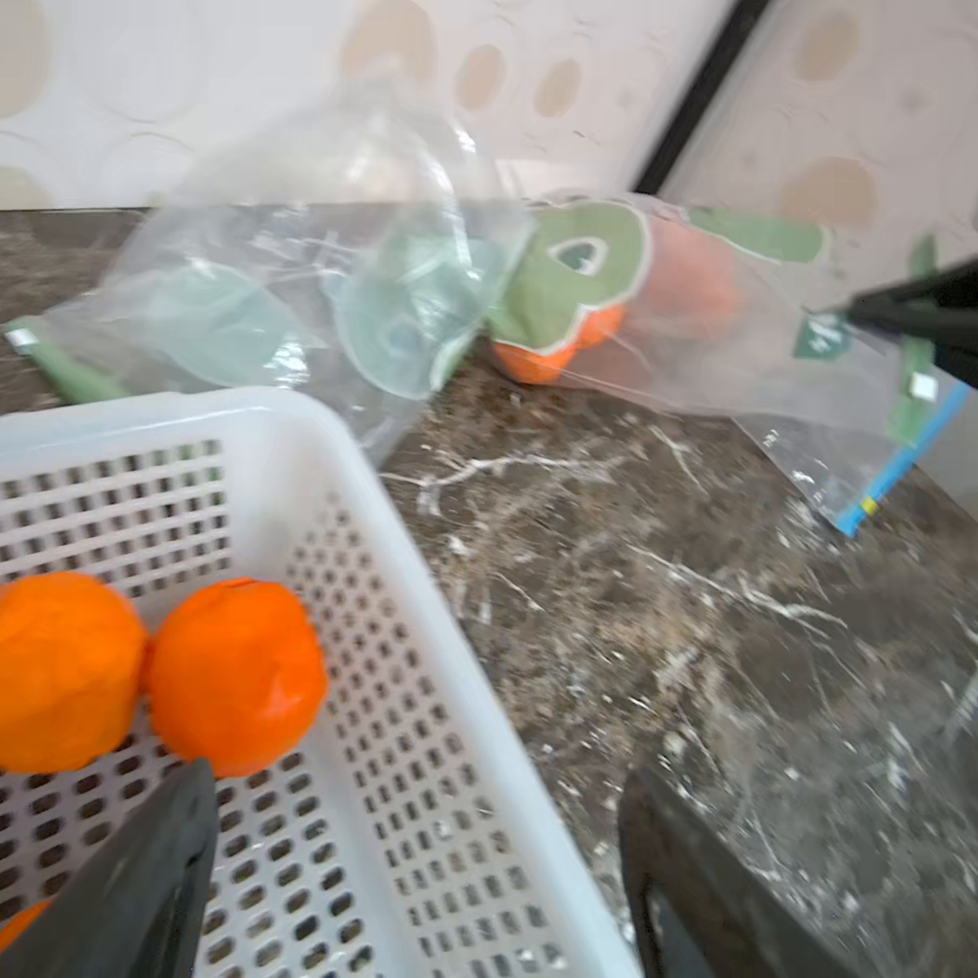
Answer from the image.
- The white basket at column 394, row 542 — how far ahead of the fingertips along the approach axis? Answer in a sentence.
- The approach-axis offset between the TCP and the white basket at column 394, row 542 is 12.0 cm.
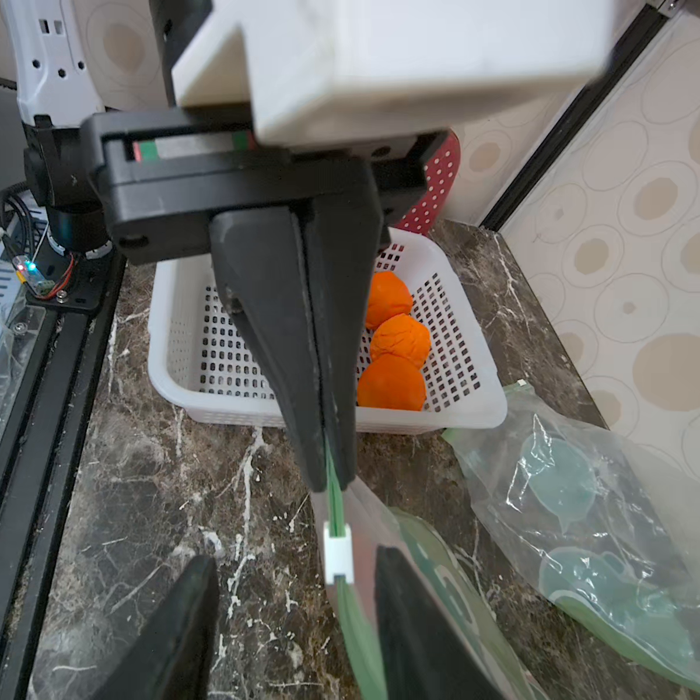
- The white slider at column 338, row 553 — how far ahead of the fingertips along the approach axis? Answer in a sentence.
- The approach-axis offset between the TCP and the white slider at column 338, row 553 is 1.2 cm.
